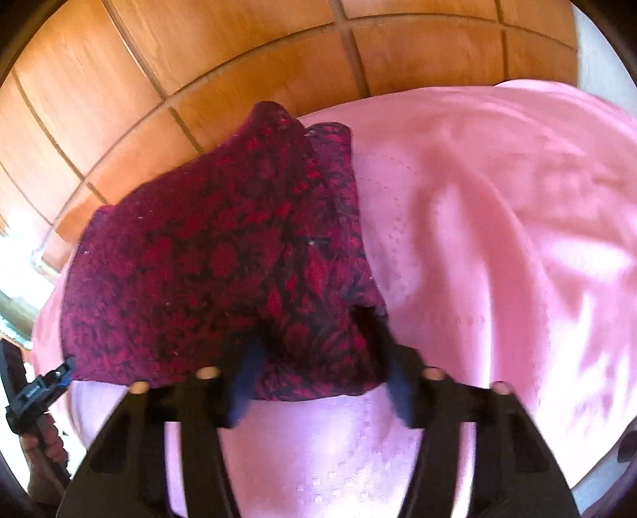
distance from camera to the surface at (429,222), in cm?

approx. 16.0 centimetres

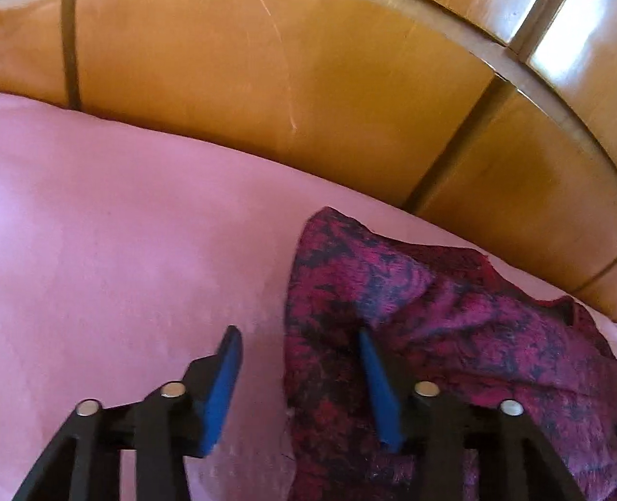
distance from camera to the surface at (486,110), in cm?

approx. 21.3 centimetres

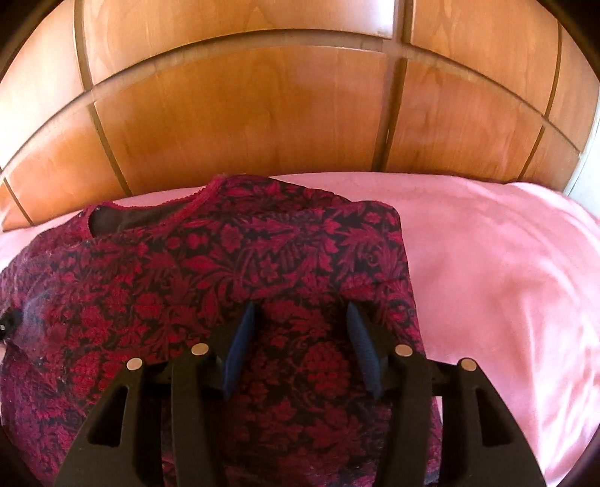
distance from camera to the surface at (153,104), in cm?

approx. 21.4 centimetres

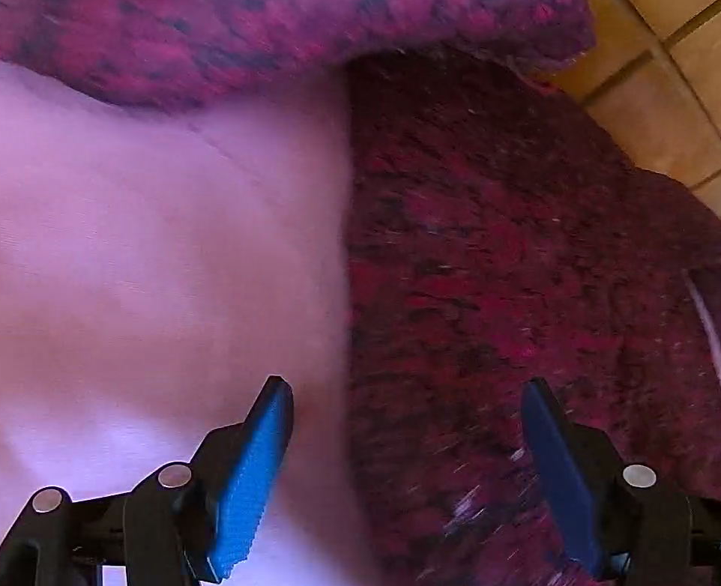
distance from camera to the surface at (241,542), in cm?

approx. 7.9 centimetres

